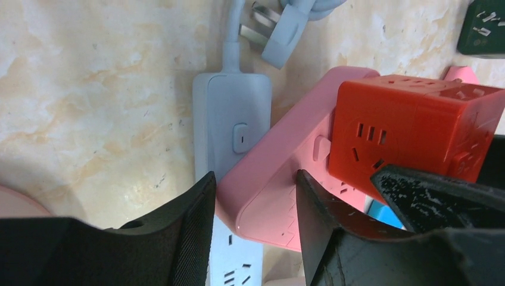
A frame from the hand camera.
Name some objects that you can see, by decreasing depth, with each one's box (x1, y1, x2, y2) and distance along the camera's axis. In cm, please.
pink plastic object: [444, 66, 479, 85]; 28.0 cm
dark green box: [457, 0, 505, 58]; 26.3 cm
white power strip: [193, 73, 272, 286]; 14.8 cm
pink plastic object: [216, 67, 379, 251]; 13.3 cm
red plastic box: [329, 75, 505, 202]; 10.3 cm

